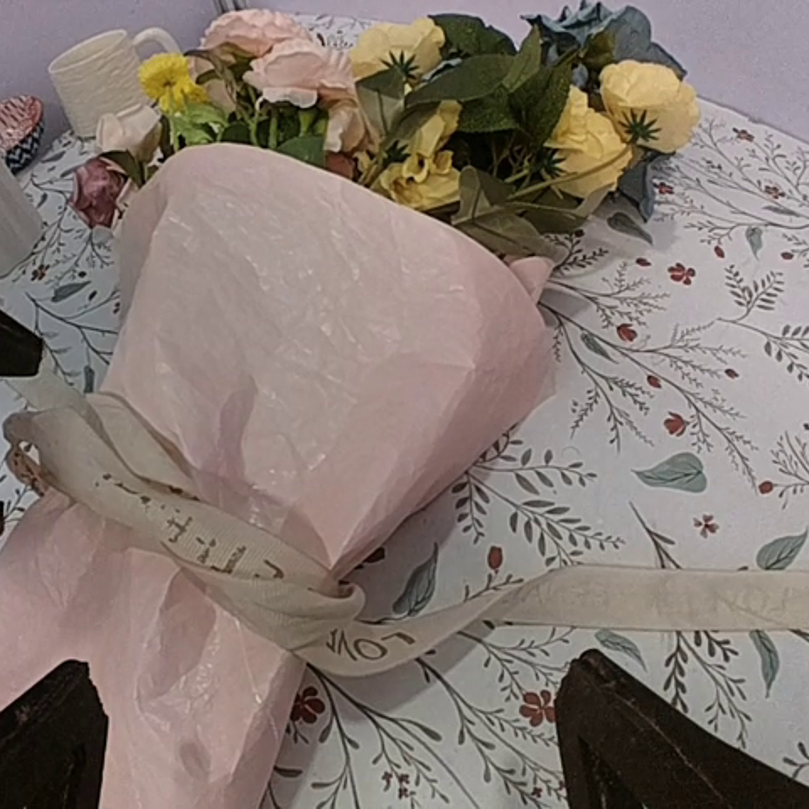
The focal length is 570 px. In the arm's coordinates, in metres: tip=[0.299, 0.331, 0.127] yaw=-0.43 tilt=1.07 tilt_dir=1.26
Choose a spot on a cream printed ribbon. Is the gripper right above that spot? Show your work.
Cream printed ribbon: at (101, 455)
Where the gripper would land: (398, 724)
Error right in the image ≈ -0.074 m
Error up in the image ≈ 0.071 m
Image right, in the arm's axes = (cos(yaw), sin(yaw)) = (cos(-0.43), sin(-0.43)) = (0.909, -0.417)
Image up, in the arm's axes = (-sin(yaw), cos(yaw)) = (0.417, 0.909)
Move = error right × image right + error up × image up = -0.074 × (0.909, -0.417) + 0.071 × (0.417, 0.909) = (-0.038, 0.095) m
Goal = tip + move = (0.299, 0.331) + (-0.038, 0.095) = (0.261, 0.426) m
Distance to move = √((-0.038)² + 0.095²) = 0.102 m
Lined up (within 0.02 m)? 0.102 ≥ 0.02, so no
